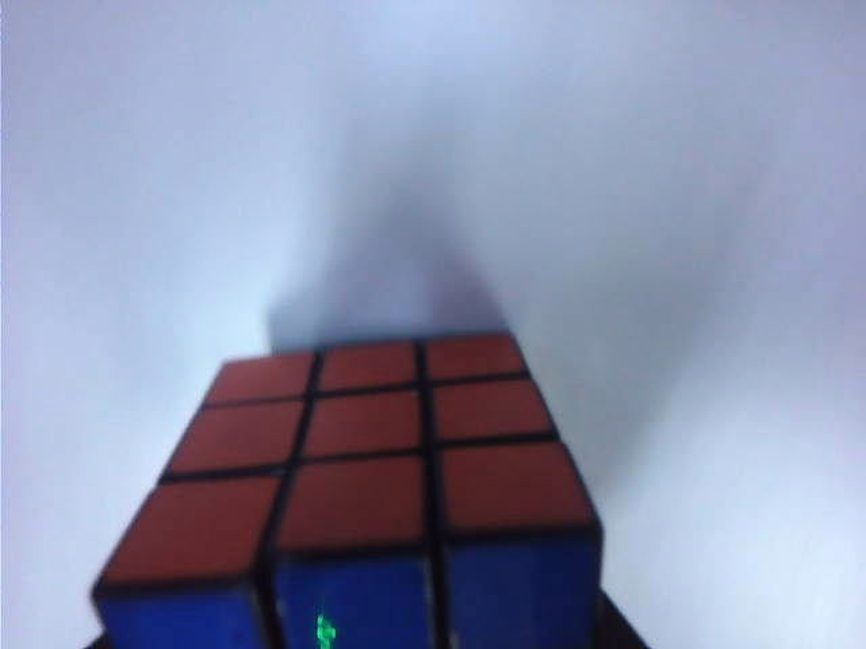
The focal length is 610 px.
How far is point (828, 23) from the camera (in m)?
0.094
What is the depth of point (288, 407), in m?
0.099
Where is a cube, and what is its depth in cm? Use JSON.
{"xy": [176, 587], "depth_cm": 6.8}
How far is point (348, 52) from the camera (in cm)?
10.1
